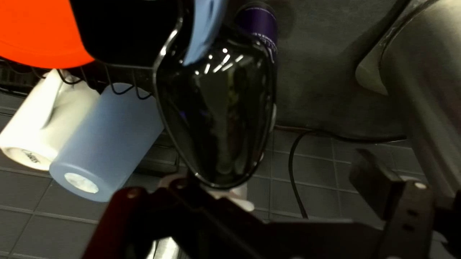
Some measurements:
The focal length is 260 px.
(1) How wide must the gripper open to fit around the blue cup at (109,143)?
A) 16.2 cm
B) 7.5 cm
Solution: B
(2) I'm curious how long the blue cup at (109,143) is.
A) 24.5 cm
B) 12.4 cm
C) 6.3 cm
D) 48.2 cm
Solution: B
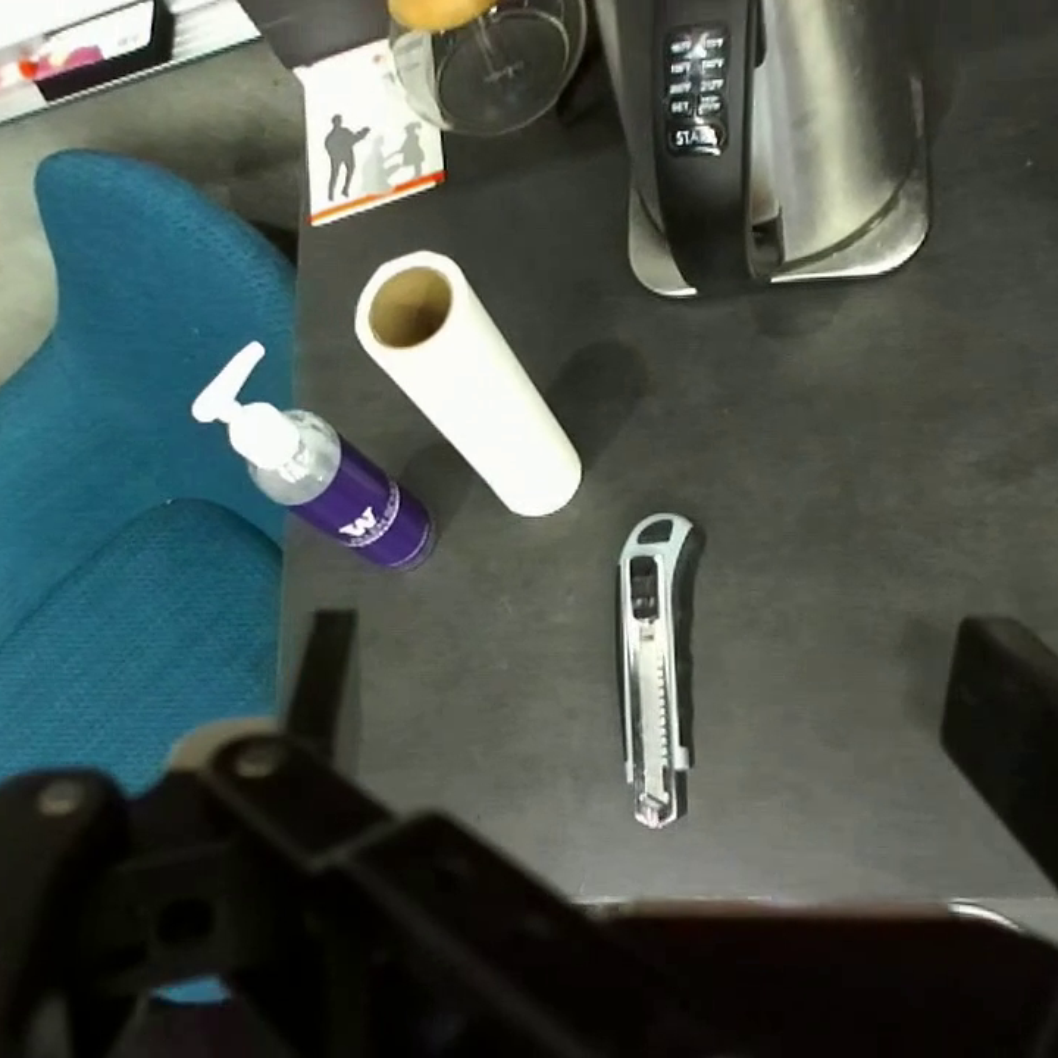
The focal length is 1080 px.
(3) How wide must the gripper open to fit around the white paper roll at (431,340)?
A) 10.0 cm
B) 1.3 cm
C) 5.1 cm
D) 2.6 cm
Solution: C
